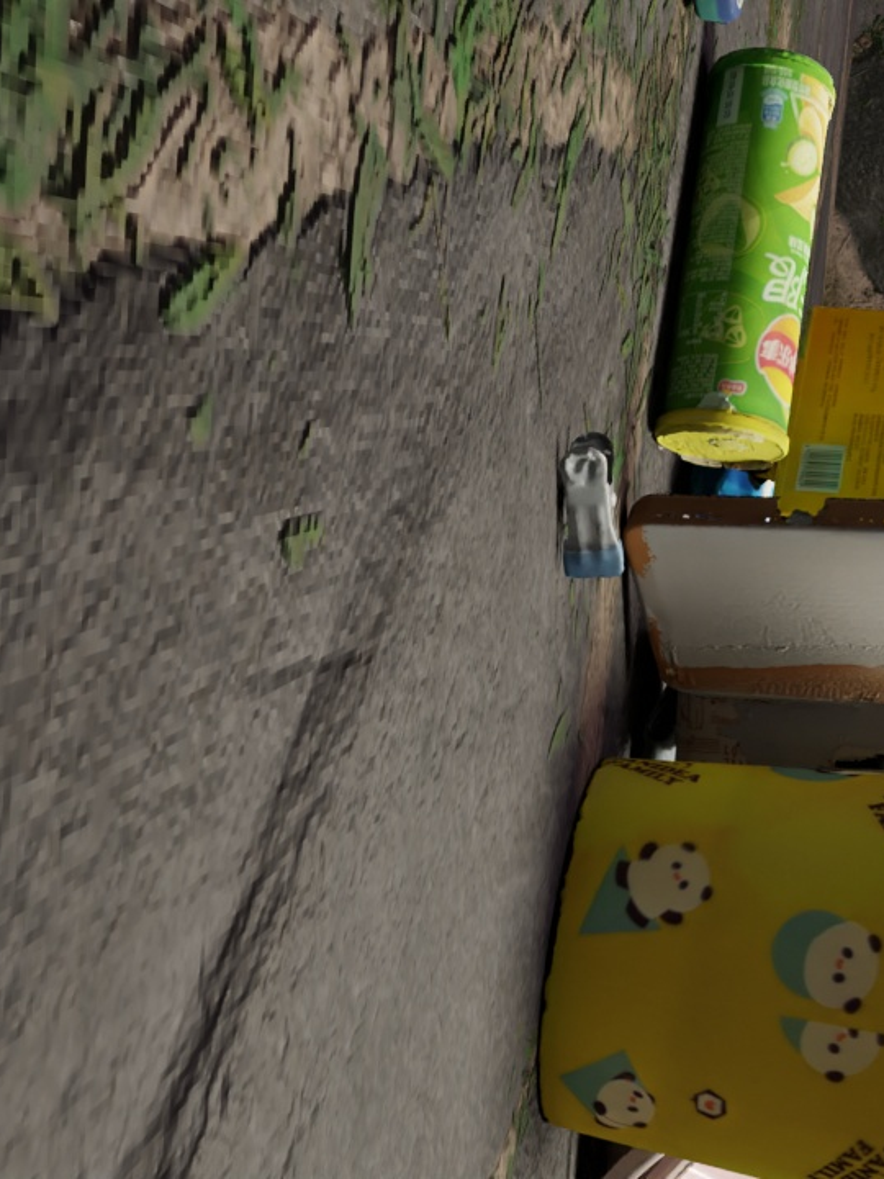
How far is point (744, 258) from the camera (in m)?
0.771
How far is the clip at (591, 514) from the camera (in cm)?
57.1
